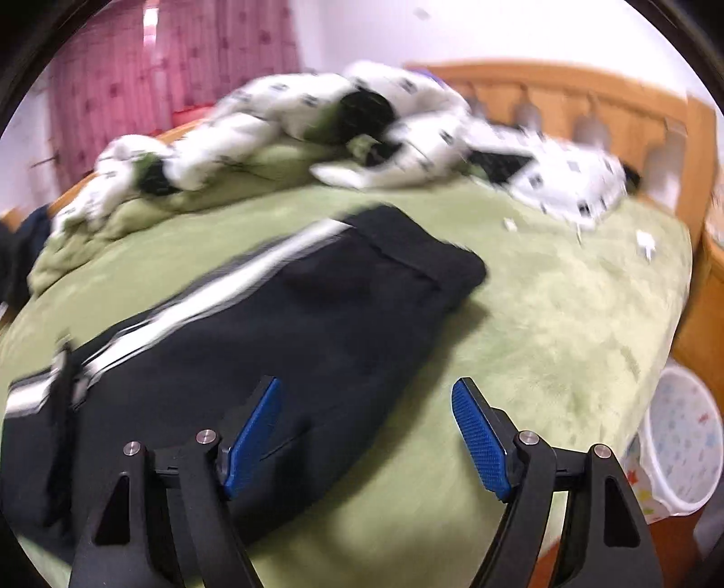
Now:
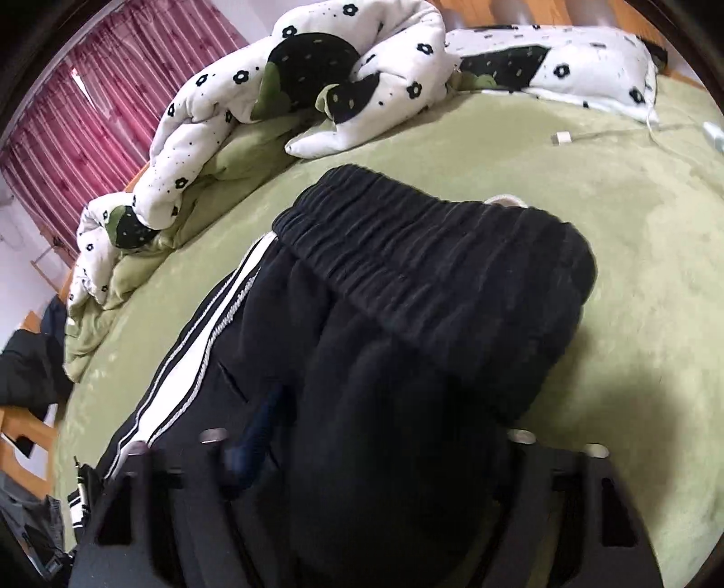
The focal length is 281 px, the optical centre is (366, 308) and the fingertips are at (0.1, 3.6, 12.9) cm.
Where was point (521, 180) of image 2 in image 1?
[473, 241]
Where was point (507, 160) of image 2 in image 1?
[468, 228]
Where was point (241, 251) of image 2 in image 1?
[269, 231]
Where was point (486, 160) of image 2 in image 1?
[455, 226]
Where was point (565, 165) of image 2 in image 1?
[503, 240]
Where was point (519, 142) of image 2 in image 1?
[483, 222]
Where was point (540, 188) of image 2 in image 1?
[482, 247]
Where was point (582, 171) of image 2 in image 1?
[512, 244]
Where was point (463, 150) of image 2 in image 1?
[446, 217]
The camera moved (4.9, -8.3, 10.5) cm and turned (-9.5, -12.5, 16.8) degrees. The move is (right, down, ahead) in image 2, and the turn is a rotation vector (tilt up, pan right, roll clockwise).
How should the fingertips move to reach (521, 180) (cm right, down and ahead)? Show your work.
In image 1: (473, 241)
Lens distortion: too large to triangulate
Depth ≈ 16.2 cm
Right of the camera ≈ 11.0 cm
Down from the camera ≈ -9.1 cm
Offset = (right, down, depth) − fingertips = (11.0, -9.1, 16.2) − (0.1, 3.6, 12.9) = (10.9, -12.7, 3.3) cm
Between the fingers? no
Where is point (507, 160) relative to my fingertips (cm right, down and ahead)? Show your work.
In image 1: (468, 228)
Lens distortion: too large to triangulate
Depth ≈ 18.6 cm
Right of the camera ≈ 11.6 cm
Down from the camera ≈ -12.2 cm
Offset = (right, down, depth) − fingertips = (11.6, -12.2, 18.6) − (0.1, 3.6, 12.9) = (11.5, -15.8, 5.7) cm
Between the fingers? no
